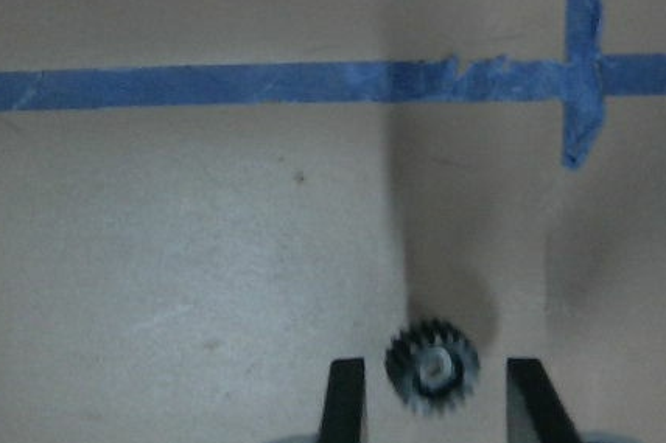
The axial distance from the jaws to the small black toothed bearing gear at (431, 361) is 2.1 cm.
